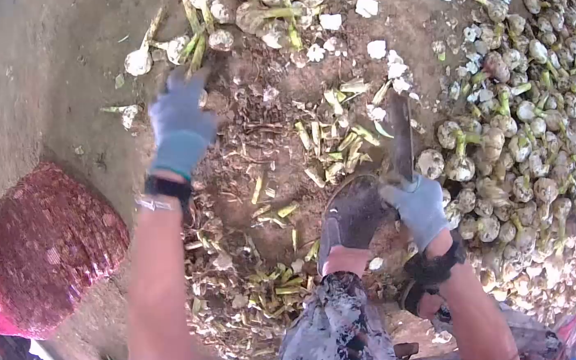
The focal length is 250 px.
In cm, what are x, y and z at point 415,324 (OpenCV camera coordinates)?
(39.6, 44.7, 62.3)

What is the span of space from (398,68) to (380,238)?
0.359 metres

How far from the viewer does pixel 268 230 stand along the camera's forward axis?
1.716ft

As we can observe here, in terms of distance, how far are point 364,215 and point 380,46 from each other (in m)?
0.317

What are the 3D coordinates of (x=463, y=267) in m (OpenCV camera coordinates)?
(0.221, 0.109, 0.250)

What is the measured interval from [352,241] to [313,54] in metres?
0.352

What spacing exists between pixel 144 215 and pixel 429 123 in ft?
1.666

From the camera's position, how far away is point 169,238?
0.911 ft

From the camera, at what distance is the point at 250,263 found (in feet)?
1.733

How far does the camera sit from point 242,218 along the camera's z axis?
520mm

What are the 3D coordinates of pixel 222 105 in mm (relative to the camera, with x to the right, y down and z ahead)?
(-119, -138, 442)

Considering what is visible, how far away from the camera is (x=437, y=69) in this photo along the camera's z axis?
1.316 ft

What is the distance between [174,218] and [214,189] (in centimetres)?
20.9

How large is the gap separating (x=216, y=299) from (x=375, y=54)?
61.6cm

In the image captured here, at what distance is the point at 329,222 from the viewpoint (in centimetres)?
46.8

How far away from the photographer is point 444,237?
278 millimetres

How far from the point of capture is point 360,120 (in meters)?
0.449

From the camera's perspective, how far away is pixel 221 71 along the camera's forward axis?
419mm
